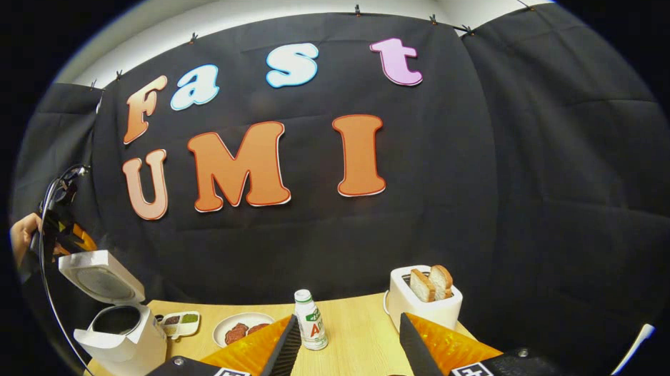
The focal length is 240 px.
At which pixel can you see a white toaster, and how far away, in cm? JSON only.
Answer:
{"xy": [425, 300], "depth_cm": 38.0}

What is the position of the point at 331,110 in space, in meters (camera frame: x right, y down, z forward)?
(-0.012, -0.295, 0.733)

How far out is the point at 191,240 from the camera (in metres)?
0.71

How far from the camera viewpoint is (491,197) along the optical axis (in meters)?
0.74

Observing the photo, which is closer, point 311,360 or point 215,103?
point 311,360

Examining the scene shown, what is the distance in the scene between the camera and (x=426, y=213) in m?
0.77

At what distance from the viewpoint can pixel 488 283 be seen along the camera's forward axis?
693mm

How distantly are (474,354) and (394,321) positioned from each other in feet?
1.68

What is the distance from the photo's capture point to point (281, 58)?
2.332 feet

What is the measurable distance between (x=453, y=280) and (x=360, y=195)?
1.770 ft

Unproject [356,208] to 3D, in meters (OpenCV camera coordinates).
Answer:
(0.072, 0.077, 0.748)

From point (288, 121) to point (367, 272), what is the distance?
25.59 inches

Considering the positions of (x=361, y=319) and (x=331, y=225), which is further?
(x=331, y=225)

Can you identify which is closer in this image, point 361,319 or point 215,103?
point 361,319

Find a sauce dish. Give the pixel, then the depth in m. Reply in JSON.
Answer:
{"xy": [180, 320], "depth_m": 0.518}

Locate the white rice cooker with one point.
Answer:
(124, 345)

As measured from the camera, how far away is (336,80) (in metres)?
0.73

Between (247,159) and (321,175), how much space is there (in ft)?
0.82

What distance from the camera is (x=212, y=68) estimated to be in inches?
26.75

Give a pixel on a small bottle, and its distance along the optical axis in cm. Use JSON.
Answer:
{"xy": [311, 320], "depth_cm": 41.2}

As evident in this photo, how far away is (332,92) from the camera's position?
73.1 cm
